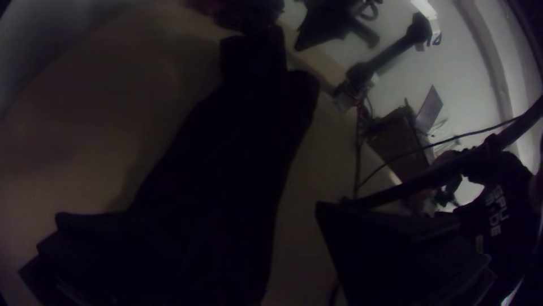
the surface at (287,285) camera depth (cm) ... 27
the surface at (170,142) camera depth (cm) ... 28
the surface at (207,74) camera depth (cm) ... 37
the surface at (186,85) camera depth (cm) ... 34
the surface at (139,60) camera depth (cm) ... 31
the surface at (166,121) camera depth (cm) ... 29
